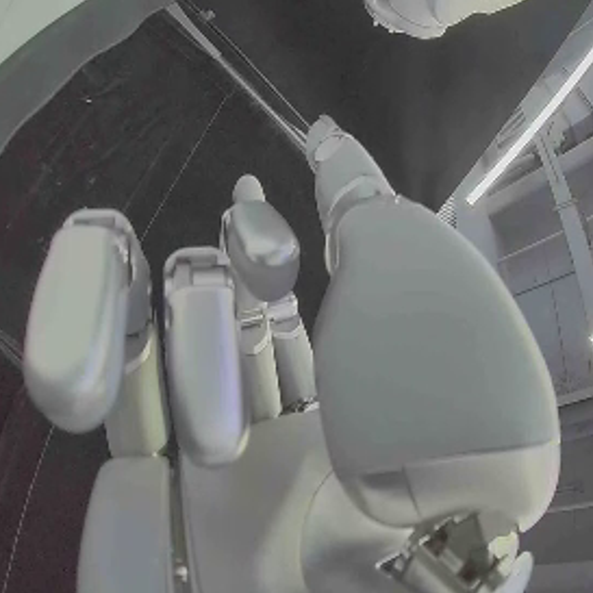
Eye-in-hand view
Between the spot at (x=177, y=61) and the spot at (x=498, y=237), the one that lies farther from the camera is the spot at (x=498, y=237).
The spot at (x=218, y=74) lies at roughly 79.0cm from the camera.
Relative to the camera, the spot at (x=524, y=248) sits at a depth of 217.0cm.
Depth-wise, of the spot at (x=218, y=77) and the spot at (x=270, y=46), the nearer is the spot at (x=218, y=77).
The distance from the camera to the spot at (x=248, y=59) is 94.9cm.
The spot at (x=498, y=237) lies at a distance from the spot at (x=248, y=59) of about 254.9cm.
